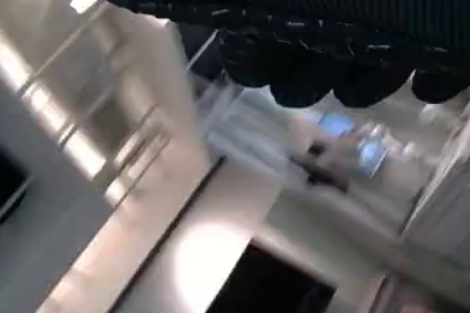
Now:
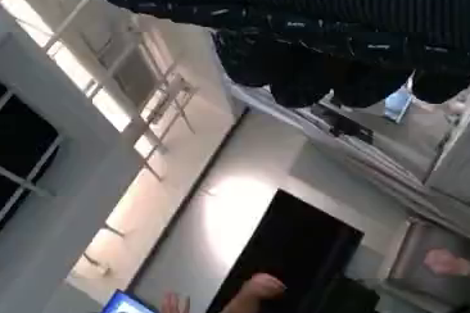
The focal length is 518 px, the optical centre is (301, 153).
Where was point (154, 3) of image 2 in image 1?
on the gripper
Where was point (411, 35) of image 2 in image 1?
on the gripper
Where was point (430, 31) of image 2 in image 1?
on the gripper
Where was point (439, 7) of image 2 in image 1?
on the gripper
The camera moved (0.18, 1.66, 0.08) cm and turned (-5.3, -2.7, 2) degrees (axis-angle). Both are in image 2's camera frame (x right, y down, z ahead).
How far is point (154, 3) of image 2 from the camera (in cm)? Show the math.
In image 1: it moves with the camera, so can't triangulate
Depth ≈ 9.1 cm
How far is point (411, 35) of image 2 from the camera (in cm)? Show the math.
In image 1: it moves with the camera, so can't triangulate
Depth ≈ 7.6 cm
